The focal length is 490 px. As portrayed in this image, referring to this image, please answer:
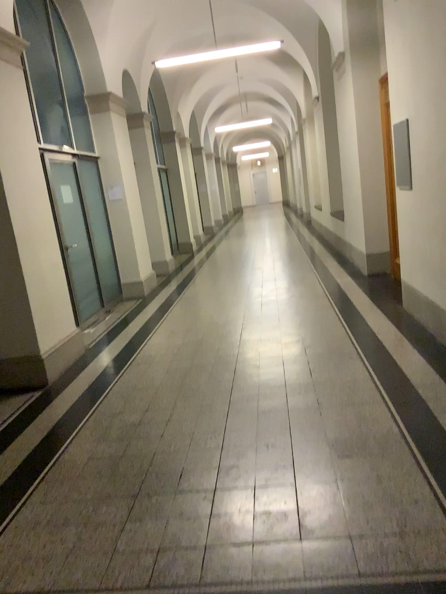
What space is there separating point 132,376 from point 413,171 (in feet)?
9.78

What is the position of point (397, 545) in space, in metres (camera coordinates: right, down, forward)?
(0.69, 1.00, 1.95)

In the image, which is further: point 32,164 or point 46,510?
point 32,164

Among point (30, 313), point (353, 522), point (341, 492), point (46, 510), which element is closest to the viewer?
point (353, 522)

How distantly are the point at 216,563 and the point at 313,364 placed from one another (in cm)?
218

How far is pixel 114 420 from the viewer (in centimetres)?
343

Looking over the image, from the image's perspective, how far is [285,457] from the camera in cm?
267

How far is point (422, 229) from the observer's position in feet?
14.3

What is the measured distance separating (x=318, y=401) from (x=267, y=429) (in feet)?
1.56

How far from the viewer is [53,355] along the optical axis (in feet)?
15.0

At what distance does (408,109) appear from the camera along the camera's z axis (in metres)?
4.03

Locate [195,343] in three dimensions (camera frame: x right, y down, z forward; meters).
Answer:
(-0.27, 0.53, 4.93)

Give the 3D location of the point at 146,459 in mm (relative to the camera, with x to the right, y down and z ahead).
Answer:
(-434, 970, 2838)

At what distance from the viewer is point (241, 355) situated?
4406 mm

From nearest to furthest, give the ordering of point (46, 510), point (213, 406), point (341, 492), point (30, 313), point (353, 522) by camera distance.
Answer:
1. point (353, 522)
2. point (341, 492)
3. point (46, 510)
4. point (213, 406)
5. point (30, 313)

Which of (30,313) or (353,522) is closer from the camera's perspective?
(353,522)

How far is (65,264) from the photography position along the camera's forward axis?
16.2 ft

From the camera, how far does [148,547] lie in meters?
2.12

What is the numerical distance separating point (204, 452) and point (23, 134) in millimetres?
3181

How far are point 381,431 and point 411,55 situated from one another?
2.82 m

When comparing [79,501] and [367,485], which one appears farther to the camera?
[79,501]

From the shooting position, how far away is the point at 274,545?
2027mm

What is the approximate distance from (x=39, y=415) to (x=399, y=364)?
2713 millimetres
